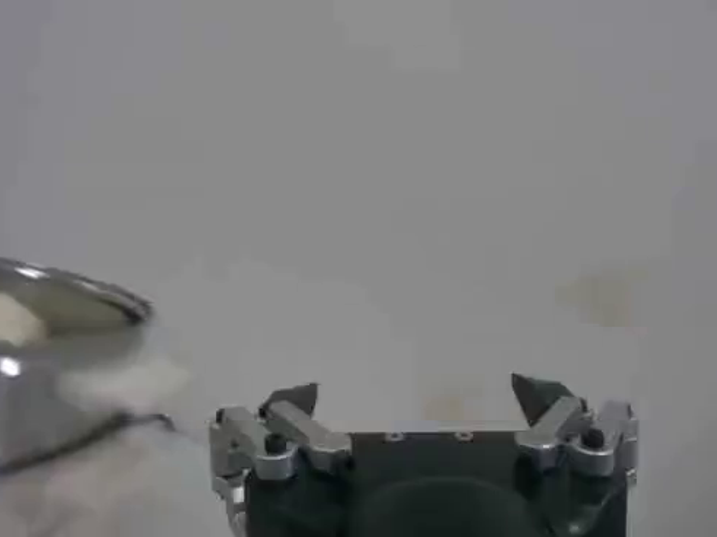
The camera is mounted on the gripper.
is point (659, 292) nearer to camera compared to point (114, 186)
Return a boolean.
True
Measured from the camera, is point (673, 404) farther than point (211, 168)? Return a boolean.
False
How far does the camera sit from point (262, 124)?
Roughly 67.4cm
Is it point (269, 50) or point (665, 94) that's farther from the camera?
Point (269, 50)
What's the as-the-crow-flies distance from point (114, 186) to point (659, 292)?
Roughly 74.3cm
